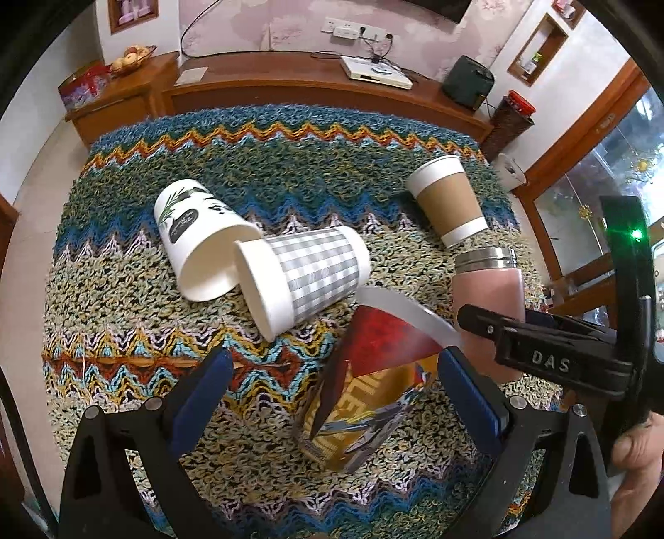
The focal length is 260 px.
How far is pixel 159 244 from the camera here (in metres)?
0.20

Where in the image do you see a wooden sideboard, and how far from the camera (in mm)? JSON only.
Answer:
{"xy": [291, 83], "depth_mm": 827}

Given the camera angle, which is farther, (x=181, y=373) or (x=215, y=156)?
(x=215, y=156)

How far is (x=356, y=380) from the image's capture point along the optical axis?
137mm

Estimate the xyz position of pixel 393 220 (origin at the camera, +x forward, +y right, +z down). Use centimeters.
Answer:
(26.3, 6.5, -6.1)

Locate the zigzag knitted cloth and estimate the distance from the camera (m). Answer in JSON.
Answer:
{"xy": [291, 174], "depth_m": 0.256}

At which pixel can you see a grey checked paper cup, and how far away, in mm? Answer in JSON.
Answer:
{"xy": [307, 278], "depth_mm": 155}

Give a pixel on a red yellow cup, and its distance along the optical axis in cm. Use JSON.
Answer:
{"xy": [365, 398], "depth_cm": 13.2}

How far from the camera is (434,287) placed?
244 mm

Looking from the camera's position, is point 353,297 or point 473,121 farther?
point 473,121

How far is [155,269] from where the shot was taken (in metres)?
0.19

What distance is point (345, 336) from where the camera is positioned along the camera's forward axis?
6.42 inches

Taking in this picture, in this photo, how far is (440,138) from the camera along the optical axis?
348 mm

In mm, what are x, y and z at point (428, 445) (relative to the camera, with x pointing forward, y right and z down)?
(186, 88, 155)

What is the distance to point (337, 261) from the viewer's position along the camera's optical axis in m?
0.17

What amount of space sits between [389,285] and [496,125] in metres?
1.61

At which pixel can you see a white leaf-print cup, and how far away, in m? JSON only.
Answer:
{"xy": [195, 232], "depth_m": 0.140}

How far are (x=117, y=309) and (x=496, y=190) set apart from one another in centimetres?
51.2

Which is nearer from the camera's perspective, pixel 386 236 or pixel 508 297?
pixel 508 297

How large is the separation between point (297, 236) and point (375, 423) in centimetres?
12.9

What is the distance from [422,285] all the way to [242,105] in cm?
110.4

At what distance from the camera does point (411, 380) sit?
0.14 meters

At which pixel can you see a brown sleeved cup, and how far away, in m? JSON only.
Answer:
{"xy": [450, 205], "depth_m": 0.224}
